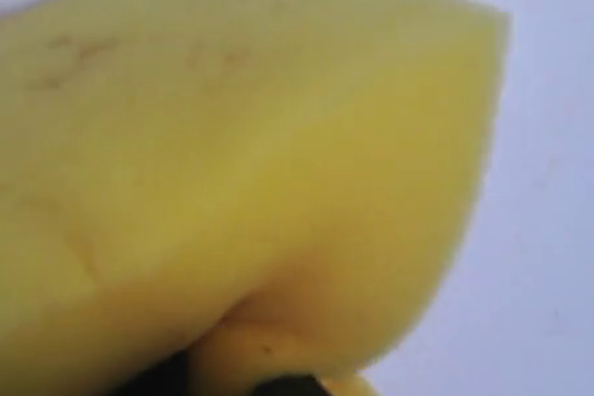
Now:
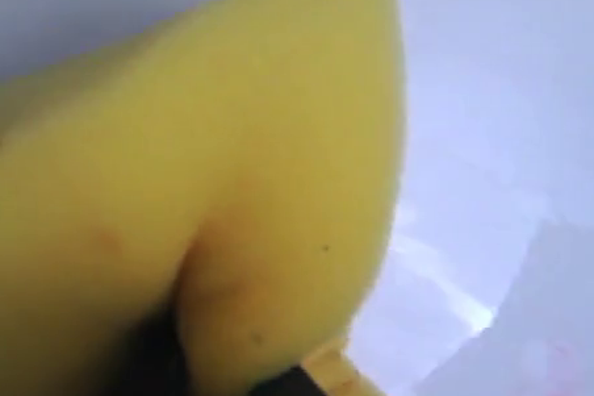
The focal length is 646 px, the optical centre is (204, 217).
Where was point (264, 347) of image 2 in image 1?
moved
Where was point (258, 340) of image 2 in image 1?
moved
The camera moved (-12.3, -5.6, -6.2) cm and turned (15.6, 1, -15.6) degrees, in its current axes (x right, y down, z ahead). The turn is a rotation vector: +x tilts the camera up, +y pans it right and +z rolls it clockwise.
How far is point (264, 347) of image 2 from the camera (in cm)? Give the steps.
Same point in image 1: it moved, so can't triangulate
Estimated depth ≈ 10.0 cm
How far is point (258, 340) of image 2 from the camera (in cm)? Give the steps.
Same point in image 1: it moved, so can't triangulate
Estimated depth ≈ 10.3 cm
